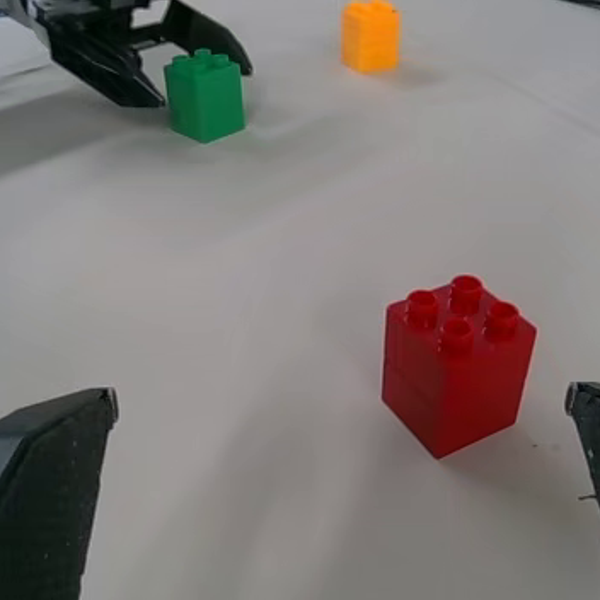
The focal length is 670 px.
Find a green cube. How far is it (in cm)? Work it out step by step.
Location: (205, 80)
Endpoints: (199, 50), (211, 141)
Size in the image = sqrt((211 - 199)**2 + (141 - 50)**2) = 92 px
Actual size ~ 4.9 cm
Distance from the camera = focal length * actual size / size in the image = 670 * 4.9 / 92 = 35.7 cm
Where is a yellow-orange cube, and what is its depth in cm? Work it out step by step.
Location: (370, 23)
Endpoints: (370, 0), (370, 72)
Size in the image = 72 - 0 = 72 px
Actual size ~ 4.7 cm
Distance from the camera = focal length * actual size / size in the image = 670 * 4.7 / 72 = 43.7 cm
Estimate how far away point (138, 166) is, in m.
0.361
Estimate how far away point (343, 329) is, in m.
0.245
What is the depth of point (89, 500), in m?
0.092
